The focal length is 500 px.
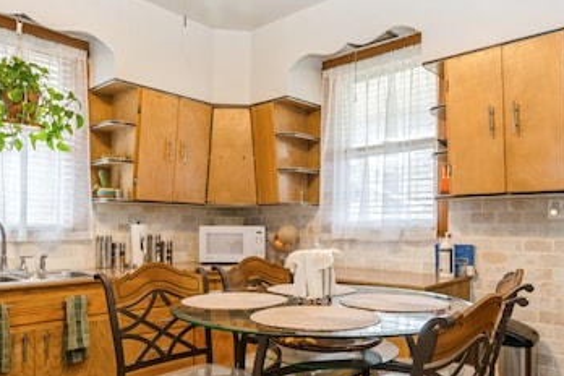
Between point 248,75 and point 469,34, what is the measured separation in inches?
74.8

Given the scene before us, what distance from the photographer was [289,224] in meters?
4.16

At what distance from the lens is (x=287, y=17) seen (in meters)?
3.98

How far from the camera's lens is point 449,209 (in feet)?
10.3

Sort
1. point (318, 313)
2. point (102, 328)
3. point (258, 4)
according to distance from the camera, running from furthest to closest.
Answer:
point (258, 4), point (102, 328), point (318, 313)

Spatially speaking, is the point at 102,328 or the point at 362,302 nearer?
the point at 362,302

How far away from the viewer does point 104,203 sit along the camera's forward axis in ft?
12.0

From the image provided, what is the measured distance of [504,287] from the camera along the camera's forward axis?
1.76 m

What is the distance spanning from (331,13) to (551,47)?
1630mm

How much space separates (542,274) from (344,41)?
6.63ft

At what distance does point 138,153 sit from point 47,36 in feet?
3.15

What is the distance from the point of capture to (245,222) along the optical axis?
4473 mm

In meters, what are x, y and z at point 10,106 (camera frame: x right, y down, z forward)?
(-1.36, -0.40, 2.63)

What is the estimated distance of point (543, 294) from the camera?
8.87ft

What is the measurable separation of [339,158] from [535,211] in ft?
4.94

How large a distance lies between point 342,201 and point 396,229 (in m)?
0.51

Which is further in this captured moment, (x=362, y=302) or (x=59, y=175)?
(x=59, y=175)

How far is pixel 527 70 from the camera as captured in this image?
2.58 metres

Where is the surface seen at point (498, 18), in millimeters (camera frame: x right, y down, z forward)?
(1191, -921, 2758)

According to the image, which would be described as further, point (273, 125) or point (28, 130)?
point (273, 125)

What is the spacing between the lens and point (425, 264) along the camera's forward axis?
3.28 metres

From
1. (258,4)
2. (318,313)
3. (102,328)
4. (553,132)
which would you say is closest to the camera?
(318,313)

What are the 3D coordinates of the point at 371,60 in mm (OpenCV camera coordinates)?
(671, -927, 3733)
